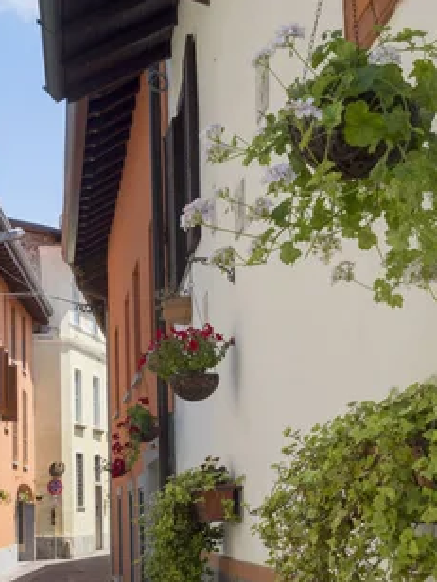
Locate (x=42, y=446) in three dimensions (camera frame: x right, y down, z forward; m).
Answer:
(-6.47, 5.73, 40.98)

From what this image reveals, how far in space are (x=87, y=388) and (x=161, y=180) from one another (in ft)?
109

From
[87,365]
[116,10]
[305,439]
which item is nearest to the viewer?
[305,439]

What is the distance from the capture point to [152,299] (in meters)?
13.1

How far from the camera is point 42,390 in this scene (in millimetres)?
41173

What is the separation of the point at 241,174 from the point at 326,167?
3832 mm

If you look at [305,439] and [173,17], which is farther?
[173,17]

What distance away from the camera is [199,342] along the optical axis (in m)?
6.80

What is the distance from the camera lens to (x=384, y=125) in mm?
2511

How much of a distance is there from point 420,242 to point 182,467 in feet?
26.3

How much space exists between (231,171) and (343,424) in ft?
12.9

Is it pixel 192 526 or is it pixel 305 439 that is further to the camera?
pixel 192 526

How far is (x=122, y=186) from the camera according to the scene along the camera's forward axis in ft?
55.5

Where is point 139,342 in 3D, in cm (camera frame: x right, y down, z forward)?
(-109, 71, 1538)

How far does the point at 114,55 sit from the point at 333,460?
7.86 metres

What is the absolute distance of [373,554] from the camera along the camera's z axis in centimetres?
267

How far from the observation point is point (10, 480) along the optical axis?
107ft

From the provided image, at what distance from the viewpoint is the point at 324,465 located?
2800 millimetres

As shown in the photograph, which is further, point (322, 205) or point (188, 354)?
point (188, 354)

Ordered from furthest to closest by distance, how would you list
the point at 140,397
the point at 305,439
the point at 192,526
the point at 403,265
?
the point at 140,397
the point at 192,526
the point at 305,439
the point at 403,265

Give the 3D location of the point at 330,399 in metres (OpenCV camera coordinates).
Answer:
(0.43, 0.42, 4.31)

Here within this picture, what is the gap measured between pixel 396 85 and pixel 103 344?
42.6 m

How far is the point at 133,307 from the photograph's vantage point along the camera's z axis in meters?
15.9
